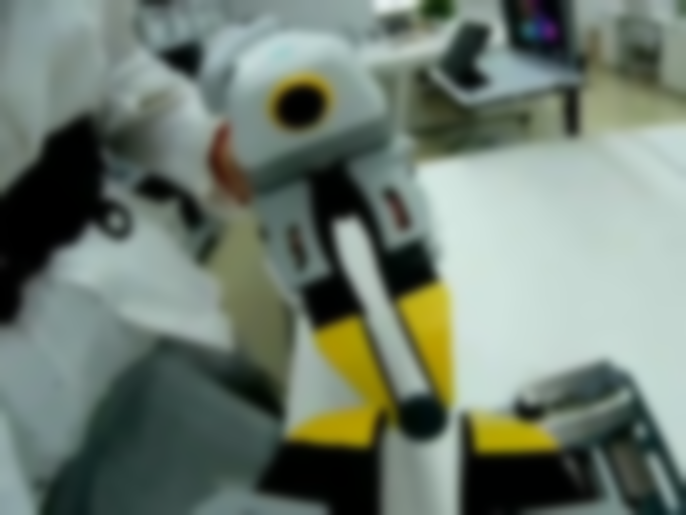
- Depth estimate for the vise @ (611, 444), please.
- 0.202 m.
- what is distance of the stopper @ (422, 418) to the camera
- 0.118 m.
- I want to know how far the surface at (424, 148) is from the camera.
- 2.543 m.
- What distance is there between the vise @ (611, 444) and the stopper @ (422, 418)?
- 0.201 m.
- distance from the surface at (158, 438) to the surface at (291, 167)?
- 0.243 m.
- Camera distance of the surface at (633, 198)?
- 0.436 m.
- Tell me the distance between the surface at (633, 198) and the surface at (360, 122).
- 0.491 m.
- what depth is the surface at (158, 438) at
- 0.261 m.
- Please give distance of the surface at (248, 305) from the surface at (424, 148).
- 1.633 m.
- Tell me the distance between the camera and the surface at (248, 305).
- 1.703 m.
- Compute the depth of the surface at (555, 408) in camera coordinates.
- 0.233 m.
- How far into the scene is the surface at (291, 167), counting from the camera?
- 0.183 m.
